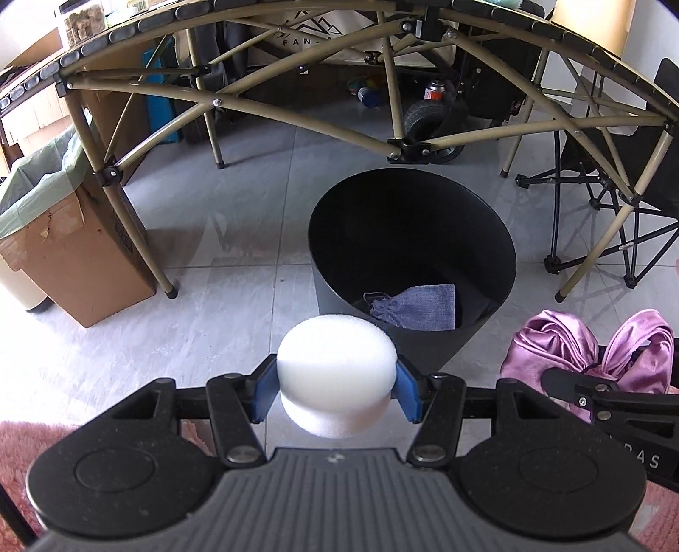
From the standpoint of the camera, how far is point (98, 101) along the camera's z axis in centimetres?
57.3

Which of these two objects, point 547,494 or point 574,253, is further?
point 574,253

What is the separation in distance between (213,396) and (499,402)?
82mm

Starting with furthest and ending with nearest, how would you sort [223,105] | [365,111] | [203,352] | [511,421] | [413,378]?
[365,111], [203,352], [223,105], [413,378], [511,421]

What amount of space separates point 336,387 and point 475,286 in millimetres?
318

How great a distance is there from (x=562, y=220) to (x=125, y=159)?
3.292 ft

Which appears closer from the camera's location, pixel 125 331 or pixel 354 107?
pixel 125 331

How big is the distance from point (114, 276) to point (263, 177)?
17.92 inches

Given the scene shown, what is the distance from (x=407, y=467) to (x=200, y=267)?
0.648m

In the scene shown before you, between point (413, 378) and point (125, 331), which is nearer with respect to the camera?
point (413, 378)

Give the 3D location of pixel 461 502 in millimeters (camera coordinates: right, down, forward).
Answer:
(22, 39, 44)

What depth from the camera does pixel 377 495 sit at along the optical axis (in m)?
0.048

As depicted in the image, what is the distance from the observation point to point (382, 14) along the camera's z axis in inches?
15.61

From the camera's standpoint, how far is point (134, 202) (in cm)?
75.4

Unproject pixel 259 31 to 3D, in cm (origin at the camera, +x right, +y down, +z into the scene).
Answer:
(-18.8, -60.1, 56.1)

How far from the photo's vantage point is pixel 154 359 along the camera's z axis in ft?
1.670

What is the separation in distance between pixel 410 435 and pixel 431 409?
0.422 metres

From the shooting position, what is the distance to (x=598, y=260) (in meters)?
0.647

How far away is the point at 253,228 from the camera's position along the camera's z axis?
0.683 metres

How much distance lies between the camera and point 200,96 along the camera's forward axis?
25.6 cm

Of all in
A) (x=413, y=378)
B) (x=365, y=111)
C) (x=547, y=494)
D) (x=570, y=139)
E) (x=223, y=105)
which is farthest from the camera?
(x=365, y=111)

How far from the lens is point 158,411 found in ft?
0.233

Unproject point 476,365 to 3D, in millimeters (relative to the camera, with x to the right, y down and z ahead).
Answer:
(244, 143, 509)
